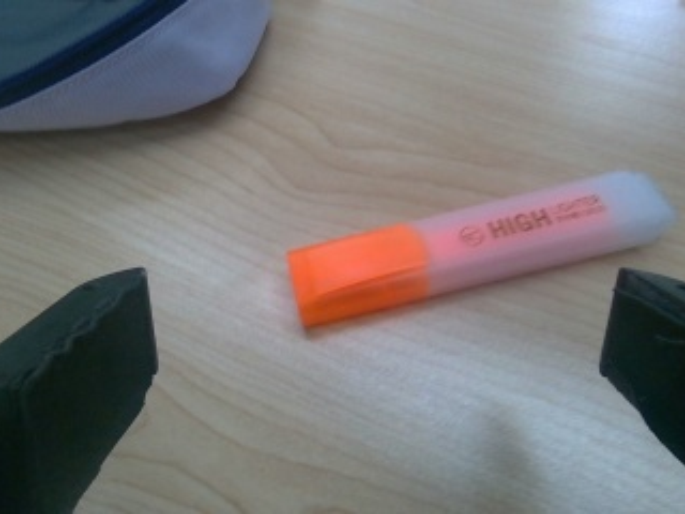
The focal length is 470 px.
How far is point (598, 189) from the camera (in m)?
0.15
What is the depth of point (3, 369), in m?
0.06
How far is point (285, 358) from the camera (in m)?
0.14
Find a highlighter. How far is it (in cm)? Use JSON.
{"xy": [480, 258], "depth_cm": 14.0}
